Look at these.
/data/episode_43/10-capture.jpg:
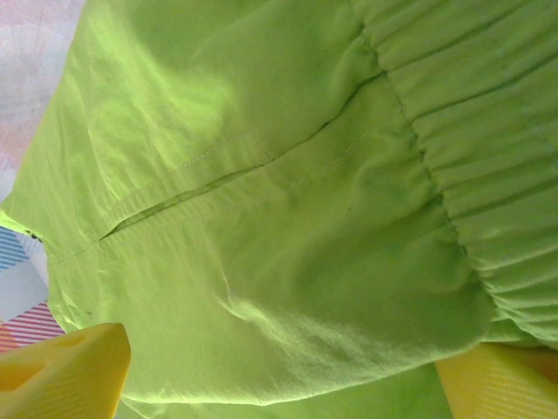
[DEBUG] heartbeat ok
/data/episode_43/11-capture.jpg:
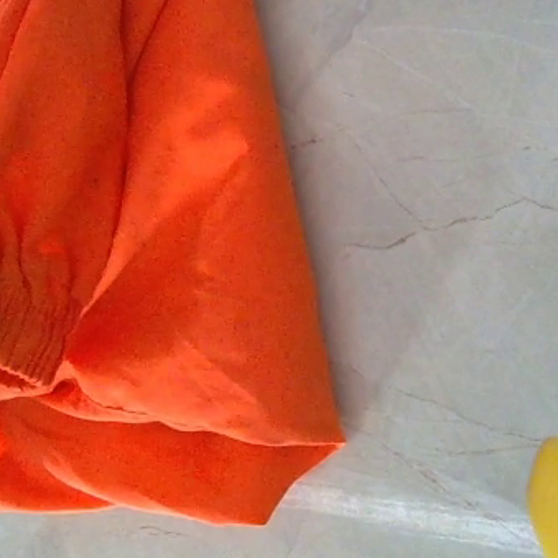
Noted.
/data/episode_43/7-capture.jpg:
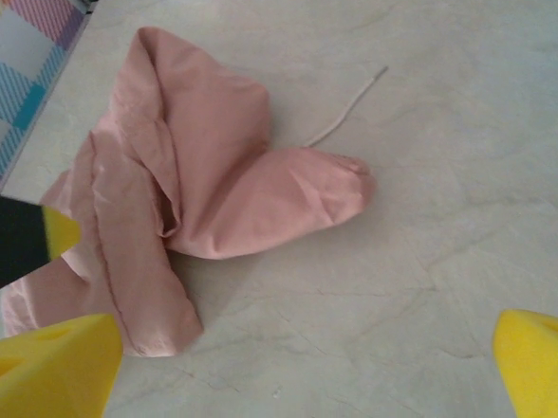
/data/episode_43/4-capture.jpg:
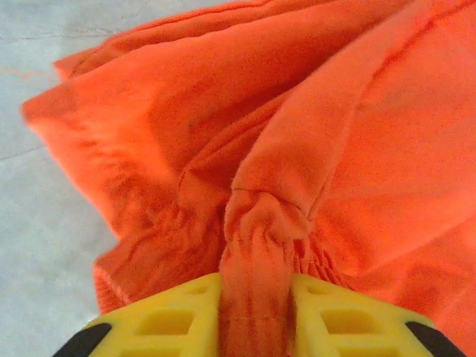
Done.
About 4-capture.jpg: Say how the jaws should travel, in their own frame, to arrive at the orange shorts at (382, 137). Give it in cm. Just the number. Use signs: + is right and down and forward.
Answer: [5.8, -2.2, 7.0]
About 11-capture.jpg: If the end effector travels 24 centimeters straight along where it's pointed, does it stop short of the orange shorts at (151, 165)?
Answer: Nope
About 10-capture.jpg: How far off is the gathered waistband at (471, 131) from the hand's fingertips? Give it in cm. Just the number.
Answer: 6.8
